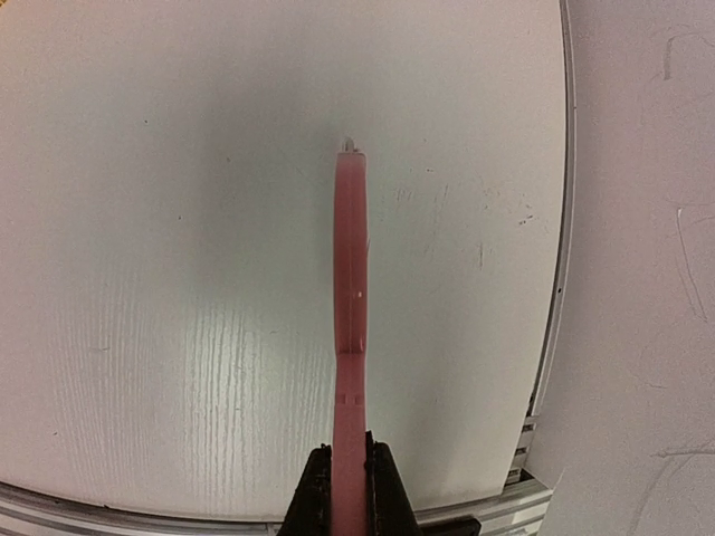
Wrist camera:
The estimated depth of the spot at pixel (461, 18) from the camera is 28.5 cm.
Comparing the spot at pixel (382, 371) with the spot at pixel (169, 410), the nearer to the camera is the spot at pixel (169, 410).
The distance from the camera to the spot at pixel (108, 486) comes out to 23.8 cm.
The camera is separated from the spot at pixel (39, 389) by 21.9 cm.
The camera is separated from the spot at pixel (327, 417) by 28.4 cm.
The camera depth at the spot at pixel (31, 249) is 21.2 cm.
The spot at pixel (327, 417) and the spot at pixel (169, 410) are 12.2 cm apart.
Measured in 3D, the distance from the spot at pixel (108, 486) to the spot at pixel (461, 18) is 50.5 cm.
